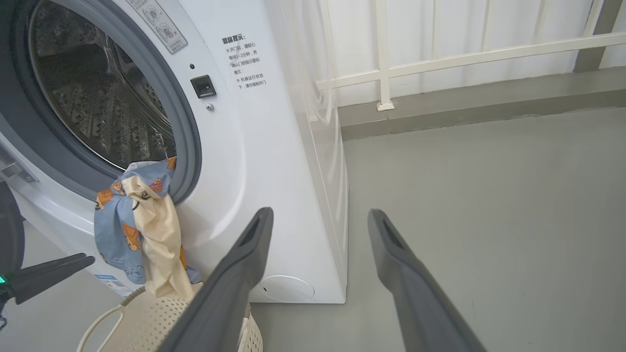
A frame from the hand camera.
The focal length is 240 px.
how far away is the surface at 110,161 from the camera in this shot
Around 44.9 cm.
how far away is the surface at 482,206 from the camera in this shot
Around 57.3 cm.
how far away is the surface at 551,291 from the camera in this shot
Around 39.1 cm.
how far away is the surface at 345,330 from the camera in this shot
Around 43.1 cm.
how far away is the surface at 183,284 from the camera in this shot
Around 38.7 cm.
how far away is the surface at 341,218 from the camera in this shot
Around 46.1 cm.
